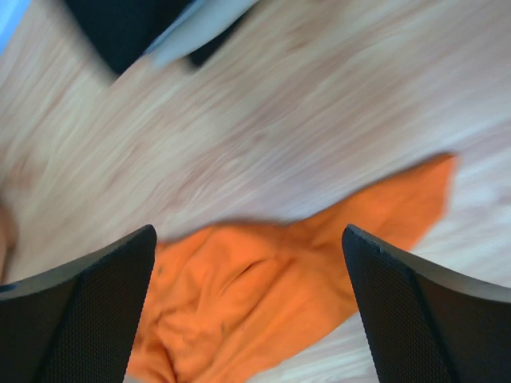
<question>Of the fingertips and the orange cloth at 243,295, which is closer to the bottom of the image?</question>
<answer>The orange cloth at 243,295</answer>
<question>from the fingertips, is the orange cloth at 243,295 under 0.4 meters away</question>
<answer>Yep</answer>
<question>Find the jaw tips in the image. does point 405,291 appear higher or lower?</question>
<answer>Lower</answer>
